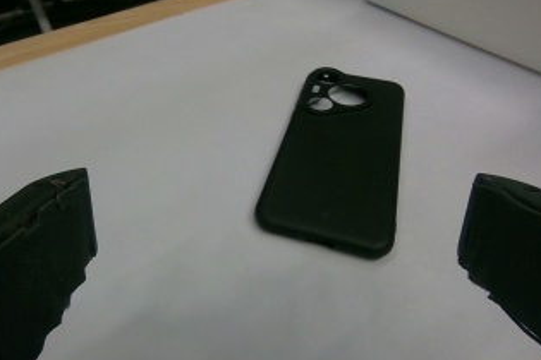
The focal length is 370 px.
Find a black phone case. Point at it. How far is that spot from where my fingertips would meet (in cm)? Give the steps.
Where the fingertips would meet: pixel (274, 196), depth ~ 11.4 cm
Black phone case: pixel (327, 204), depth ~ 21.3 cm
Ahead = object depth - fingertip depth = 21.3 - 11.4 = 9.9 cm
Right of the fingertips ~ 3.9 cm
Down from the fingertips ~ 1.1 cm
Straight-line distance = sqrt(ahead**2 + right**2 + down**2) = sqrt(9.9**2 + 3.9**2 + 1.1**2) = 10.7 cm
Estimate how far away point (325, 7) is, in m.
0.414
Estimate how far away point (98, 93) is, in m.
0.311
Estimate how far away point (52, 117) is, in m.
0.290
